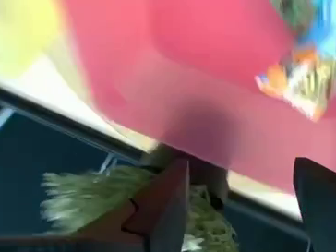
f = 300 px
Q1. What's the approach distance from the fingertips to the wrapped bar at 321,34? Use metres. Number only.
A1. 0.05

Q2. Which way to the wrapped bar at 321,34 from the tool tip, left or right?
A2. right

